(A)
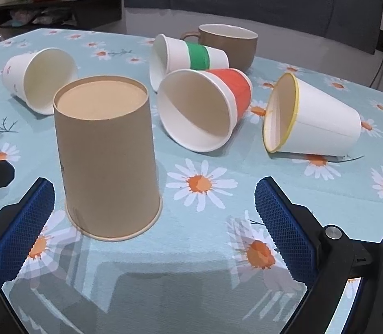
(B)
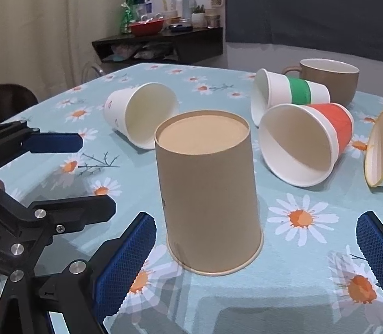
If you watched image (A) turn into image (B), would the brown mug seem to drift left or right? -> right
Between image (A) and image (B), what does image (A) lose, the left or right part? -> left
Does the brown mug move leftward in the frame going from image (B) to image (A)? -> yes
